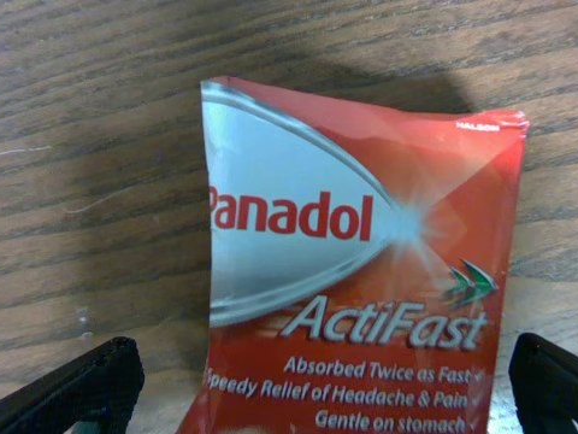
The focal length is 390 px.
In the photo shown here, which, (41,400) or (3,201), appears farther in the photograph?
(3,201)

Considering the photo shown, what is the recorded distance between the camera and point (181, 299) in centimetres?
11.6

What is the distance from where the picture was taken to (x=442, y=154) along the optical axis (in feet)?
0.25

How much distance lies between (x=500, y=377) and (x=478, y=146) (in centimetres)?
6.9

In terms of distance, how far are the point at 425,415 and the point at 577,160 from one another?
0.08 m

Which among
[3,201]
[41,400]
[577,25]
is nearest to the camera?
[41,400]

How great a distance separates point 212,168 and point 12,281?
0.09 meters

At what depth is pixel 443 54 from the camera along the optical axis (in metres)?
0.11

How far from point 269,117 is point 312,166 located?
14 mm

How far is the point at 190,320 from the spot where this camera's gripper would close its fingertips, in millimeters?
40

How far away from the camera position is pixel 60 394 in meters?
0.07

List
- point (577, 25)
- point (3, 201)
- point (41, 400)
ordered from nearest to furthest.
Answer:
1. point (41, 400)
2. point (577, 25)
3. point (3, 201)

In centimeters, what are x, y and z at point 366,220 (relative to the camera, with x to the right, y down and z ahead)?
(1.5, 0.1, 7.5)

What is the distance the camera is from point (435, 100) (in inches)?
4.25

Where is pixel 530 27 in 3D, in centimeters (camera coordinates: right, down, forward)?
(6.8, -5.3, 10.5)

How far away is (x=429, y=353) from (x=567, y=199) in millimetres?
67

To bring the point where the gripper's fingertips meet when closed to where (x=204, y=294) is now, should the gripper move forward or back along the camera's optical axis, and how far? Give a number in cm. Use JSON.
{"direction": "forward", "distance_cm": 2.0}

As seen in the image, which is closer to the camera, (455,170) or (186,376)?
(455,170)

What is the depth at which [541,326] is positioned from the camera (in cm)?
10.4

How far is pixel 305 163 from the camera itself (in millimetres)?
77

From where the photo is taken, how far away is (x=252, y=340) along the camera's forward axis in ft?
0.25

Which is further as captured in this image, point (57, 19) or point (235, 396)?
point (57, 19)

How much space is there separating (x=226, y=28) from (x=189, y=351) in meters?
0.10

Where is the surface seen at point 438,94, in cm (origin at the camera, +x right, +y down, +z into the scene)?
(4.2, -3.5, 10.8)

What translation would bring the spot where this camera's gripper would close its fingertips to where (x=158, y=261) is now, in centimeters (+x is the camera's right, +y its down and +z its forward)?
(-4.4, -2.1, 2.2)

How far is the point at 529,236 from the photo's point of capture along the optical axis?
0.10m

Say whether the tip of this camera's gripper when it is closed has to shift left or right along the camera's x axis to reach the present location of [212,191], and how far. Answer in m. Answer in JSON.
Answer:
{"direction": "left", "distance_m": 0.021}
